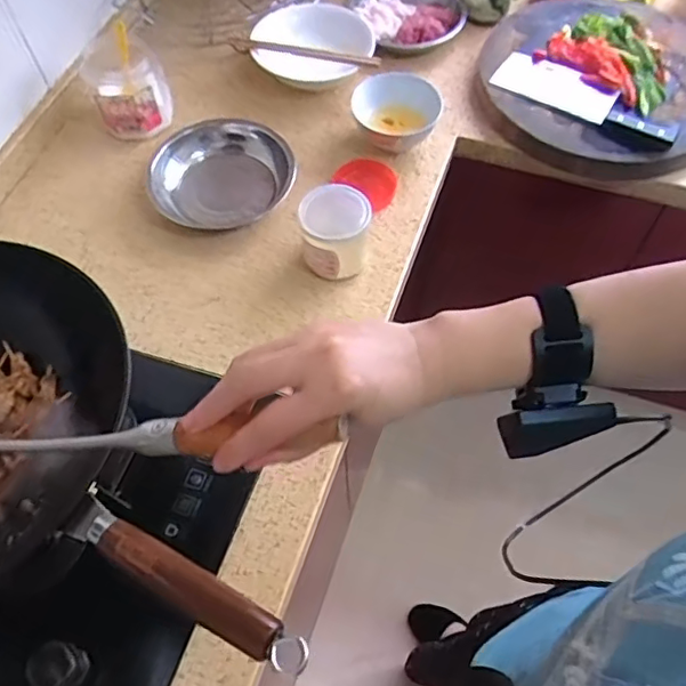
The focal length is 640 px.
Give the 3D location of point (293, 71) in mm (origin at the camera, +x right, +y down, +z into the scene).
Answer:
(-74, -418, 1008)

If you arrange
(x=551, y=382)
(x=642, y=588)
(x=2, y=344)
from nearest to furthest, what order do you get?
(x=642, y=588)
(x=551, y=382)
(x=2, y=344)

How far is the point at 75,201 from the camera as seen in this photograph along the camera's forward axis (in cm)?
93.1

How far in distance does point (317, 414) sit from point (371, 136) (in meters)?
0.652

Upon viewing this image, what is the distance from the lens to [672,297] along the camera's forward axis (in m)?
0.364

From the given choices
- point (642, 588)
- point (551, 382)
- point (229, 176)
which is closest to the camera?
point (642, 588)

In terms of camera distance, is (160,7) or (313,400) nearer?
(313,400)

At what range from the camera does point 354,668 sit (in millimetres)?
1297

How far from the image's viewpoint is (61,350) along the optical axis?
0.631 metres

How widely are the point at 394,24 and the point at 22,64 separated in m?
0.599

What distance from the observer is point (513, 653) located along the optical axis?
1.460 feet

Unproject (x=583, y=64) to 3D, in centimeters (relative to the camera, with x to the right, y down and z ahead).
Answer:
(36.7, -42.3, 97.3)

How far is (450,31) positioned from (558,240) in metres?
0.414

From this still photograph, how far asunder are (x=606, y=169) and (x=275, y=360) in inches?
29.50

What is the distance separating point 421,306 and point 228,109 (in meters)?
0.530

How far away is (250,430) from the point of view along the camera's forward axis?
0.352 meters

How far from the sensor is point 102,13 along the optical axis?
3.628 ft

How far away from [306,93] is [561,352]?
2.579 ft

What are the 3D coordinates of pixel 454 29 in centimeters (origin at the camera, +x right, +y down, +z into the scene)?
(18.8, -52.4, 108.3)

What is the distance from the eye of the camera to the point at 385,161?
0.954m

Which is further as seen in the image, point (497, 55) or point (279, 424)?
point (497, 55)

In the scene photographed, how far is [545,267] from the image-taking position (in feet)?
4.109

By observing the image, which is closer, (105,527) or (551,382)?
(551,382)
